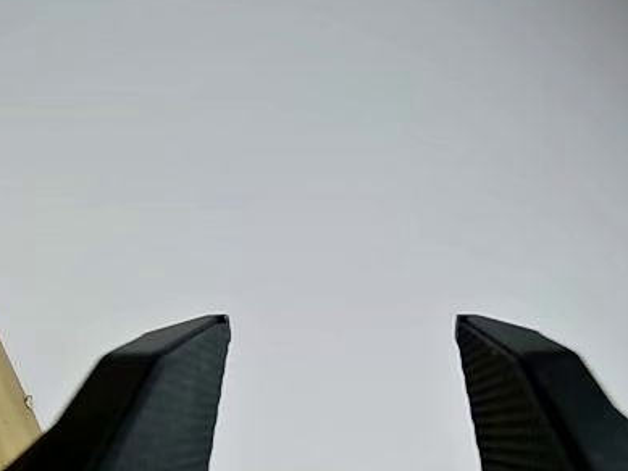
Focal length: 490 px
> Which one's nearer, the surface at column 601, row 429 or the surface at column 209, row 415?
surface at column 601, row 429
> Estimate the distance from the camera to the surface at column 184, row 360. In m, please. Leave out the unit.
0.078
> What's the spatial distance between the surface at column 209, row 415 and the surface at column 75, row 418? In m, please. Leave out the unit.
0.030
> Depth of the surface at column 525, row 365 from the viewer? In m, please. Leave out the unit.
0.067
